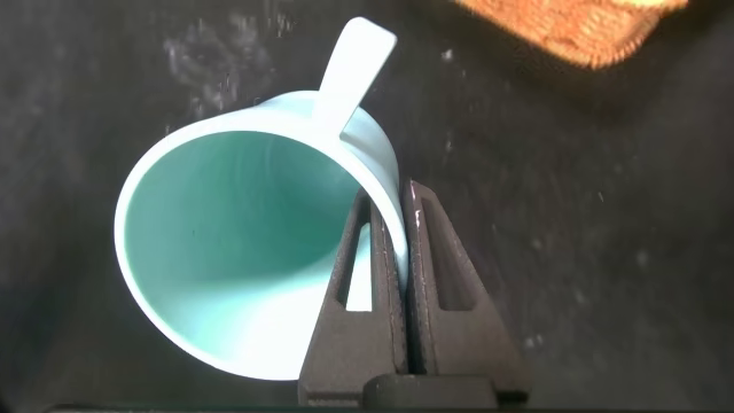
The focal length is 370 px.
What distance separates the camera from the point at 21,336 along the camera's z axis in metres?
0.313

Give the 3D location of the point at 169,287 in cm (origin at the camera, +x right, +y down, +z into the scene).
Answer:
(-5.9, 2.3, 11.2)

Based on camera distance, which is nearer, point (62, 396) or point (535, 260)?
point (535, 260)

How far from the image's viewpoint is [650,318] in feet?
0.641

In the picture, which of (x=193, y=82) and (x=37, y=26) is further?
(x=37, y=26)

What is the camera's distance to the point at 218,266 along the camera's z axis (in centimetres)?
13.0

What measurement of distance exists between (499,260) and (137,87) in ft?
0.968

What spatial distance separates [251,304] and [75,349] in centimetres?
26.8

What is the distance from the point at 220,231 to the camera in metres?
0.134

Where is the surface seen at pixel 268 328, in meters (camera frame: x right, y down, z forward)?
(-0.032, 0.039, 0.123)

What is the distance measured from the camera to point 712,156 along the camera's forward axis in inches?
7.52

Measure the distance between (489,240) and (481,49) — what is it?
4.51 inches

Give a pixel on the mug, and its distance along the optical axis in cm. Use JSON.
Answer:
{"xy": [229, 264], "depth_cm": 13.5}

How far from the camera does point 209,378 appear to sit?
0.263 metres

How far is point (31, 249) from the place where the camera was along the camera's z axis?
1.028 ft

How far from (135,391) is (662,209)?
37.0 cm

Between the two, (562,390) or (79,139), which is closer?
(562,390)

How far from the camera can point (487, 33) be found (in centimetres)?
22.3
